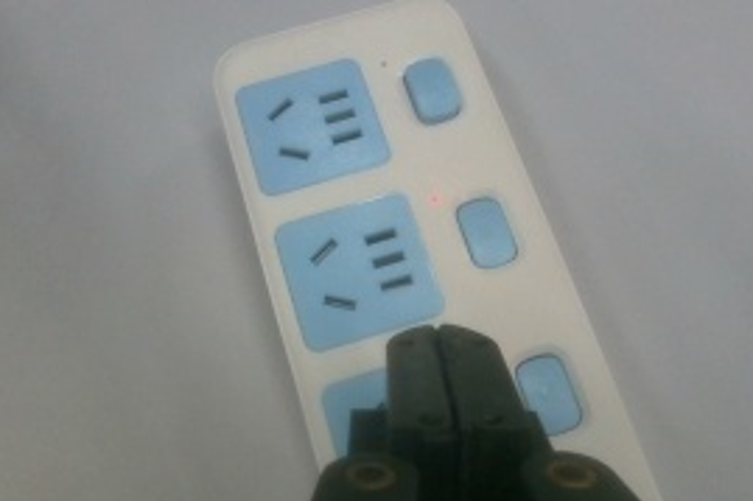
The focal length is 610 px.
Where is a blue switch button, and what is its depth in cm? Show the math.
Position in the image: (429, 82)
Endpoints: (413, 99), (455, 82)
Apparent size = √((455 − 413)² + (99 − 82)²) = 45 px
Physical size ≈ 1.2 cm
Distance from the camera = focal length × physical size ÷ apparent size = 610 × 1.2 ÷ 45 = 16.3 cm
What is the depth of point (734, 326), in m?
0.174
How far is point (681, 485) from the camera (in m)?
0.163
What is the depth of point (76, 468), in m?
0.166
